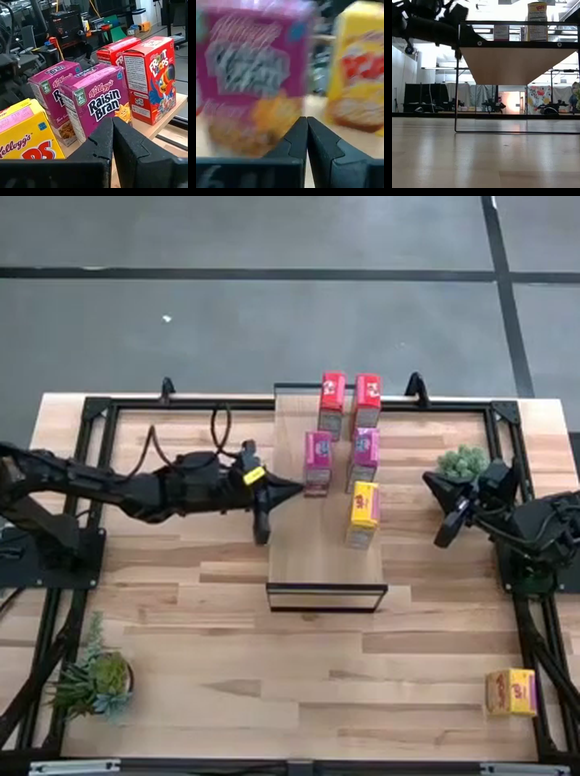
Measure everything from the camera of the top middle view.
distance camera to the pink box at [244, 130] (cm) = 12.3
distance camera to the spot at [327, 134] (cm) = 7.8
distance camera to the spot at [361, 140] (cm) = 18.2
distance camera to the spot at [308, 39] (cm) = 8.9
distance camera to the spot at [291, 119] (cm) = 11.2
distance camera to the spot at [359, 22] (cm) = 14.2
